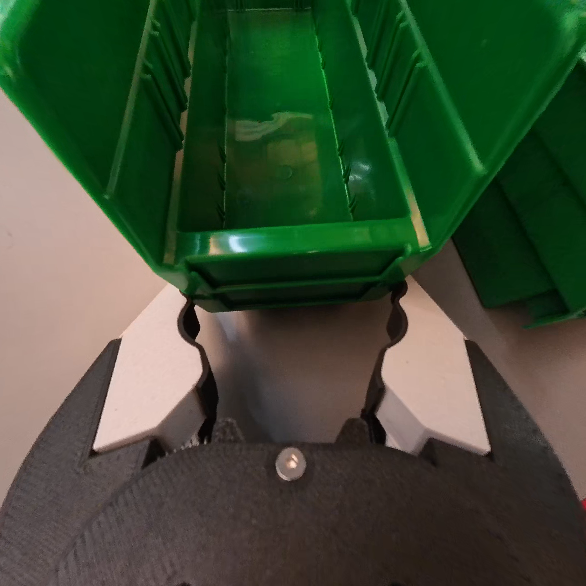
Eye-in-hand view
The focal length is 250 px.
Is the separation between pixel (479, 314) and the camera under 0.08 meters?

Nope

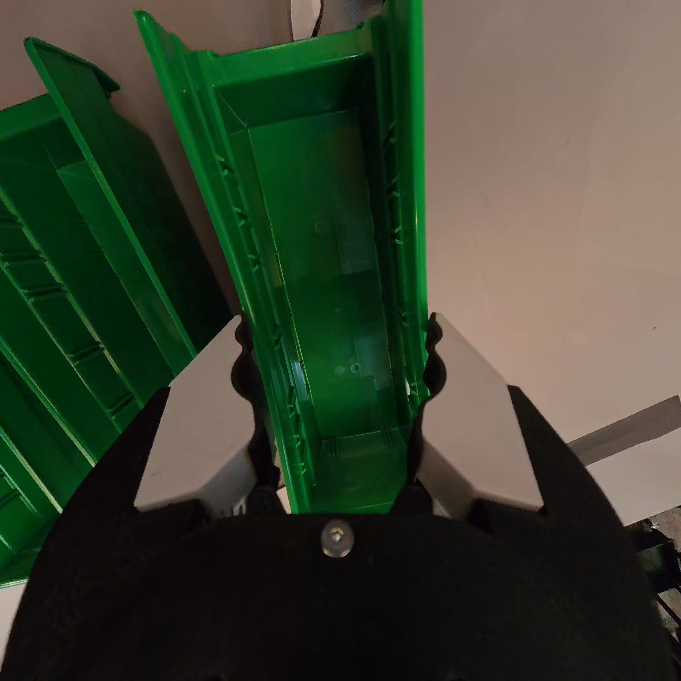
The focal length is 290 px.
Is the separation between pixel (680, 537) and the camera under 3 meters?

Yep

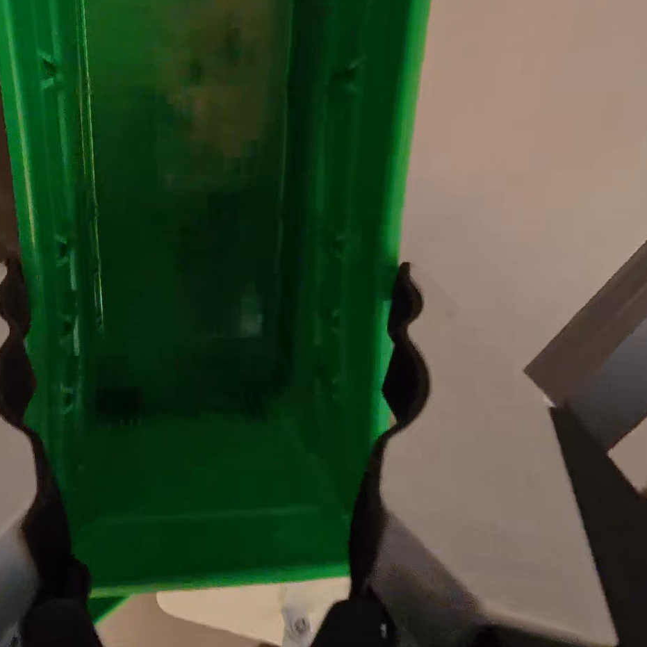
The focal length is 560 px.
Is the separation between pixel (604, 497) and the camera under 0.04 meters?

Nope

